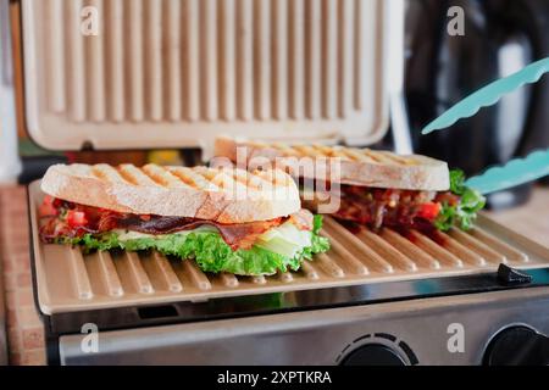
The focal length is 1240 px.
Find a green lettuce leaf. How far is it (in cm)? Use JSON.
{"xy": [211, 250], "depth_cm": 64.9}
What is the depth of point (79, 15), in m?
0.802
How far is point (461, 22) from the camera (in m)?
0.937
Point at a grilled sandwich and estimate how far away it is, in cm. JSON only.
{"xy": [183, 216], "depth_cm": 67.2}
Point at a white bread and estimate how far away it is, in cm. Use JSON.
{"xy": [176, 191], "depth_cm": 66.9}
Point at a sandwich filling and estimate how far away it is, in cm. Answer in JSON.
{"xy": [188, 238], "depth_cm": 66.6}
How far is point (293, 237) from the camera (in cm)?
66.0
